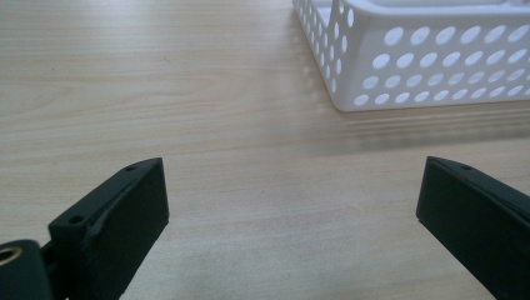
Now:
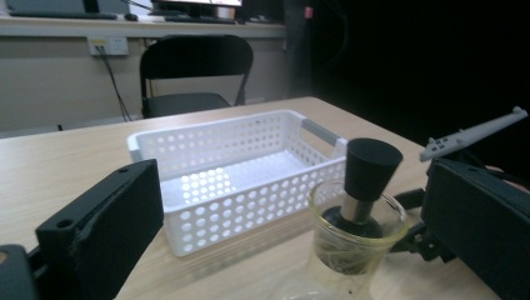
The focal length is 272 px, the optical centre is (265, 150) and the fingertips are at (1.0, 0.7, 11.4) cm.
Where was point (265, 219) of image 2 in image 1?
[486, 94]
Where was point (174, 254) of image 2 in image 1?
[334, 104]
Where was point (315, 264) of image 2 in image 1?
out of view
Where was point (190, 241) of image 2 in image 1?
[369, 91]
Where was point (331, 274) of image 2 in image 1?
out of view
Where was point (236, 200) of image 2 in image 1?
[486, 36]
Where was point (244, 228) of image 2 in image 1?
[449, 97]
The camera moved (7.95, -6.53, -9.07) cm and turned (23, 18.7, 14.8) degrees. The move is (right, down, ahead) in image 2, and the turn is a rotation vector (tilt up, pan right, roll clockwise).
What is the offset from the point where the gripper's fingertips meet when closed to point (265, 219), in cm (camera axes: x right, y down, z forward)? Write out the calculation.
Match in image 1: (486, 94)
Lens distortion: small
With the camera's turn undone = (486, 94) rotated by (-23, -18.7, -14.8) degrees = (358, 170)
Parallax in x = 358 - 265 = 93 px
Pixels from centre = 358 - 265 = 93 px
Depth = (focal length * move right - pixels from centre * move ahead) / parallax = (272 * 7.95 - 93 * (-9.07)) / 93 = (2162.4 - (-843.51)) / 93 = 3005.91 / 93 = 32.3 cm
Right of the camera = (x - centre x) * depth / focal length = (265 - 265) * 32.3 / 272 = 0.0 cm
Down from the camera = (y - centre y) * depth / focal length = (219 - 150) * 32.3 / 272 = 8.2 cm
From the fingertips = (right, down, depth) - fingertips = (0.0, 8.2, 32.3) - (1.0, 0.7, 11.4) = (-1.0, 7.5, 20.9) cm
Between the fingers? no
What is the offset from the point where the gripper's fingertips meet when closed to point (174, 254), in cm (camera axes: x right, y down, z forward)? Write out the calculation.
Match in image 1: (334, 104)
Lens distortion: small
With the camera's turn undone = (334, 104) rotated by (-23, -18.7, -14.8) degrees = (244, 210)
Parallax in x = 244 - 174 = 70 px
Pixels from centre = 244 - 265 = -21 px
Depth = (focal length * move right - pixels from centre * move ahead) / parallax = (272 * 7.95 - (-21) * (-9.07)) / 70 = (2162.4 - 190.47) / 70 = 1971.93 / 70 = 28.2 cm
Right of the camera = (x - centre x) * depth / focal length = (174 - 265) * 28.2 / 272 = -9.4 cm
Down from the camera = (y - centre y) * depth / focal length = (254 - 150) * 28.2 / 272 = 10.8 cm
From the fingertips = (right, down, depth) - fingertips = (-9.4, 10.8, 28.2) - (1.0, 0.7, 11.4) = (-10.4, 10.1, 16.8) cm
Between the fingers? no
